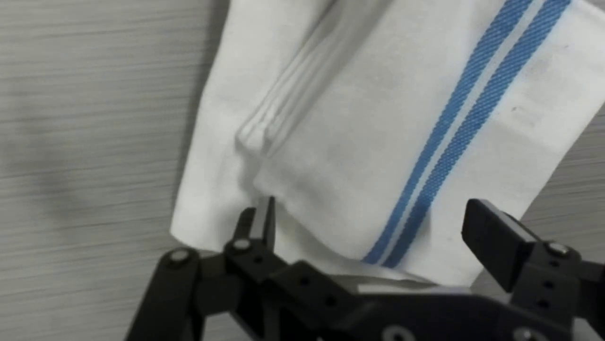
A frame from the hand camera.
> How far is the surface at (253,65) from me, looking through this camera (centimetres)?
approx. 15.1 centimetres
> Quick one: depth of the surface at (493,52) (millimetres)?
approx. 152 millimetres
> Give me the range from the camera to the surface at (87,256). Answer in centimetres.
approx. 17.4 centimetres
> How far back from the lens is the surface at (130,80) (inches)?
approx. 5.9 inches
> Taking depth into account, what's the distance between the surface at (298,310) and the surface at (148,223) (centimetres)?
approx. 11.6 centimetres
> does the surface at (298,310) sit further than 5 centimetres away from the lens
yes
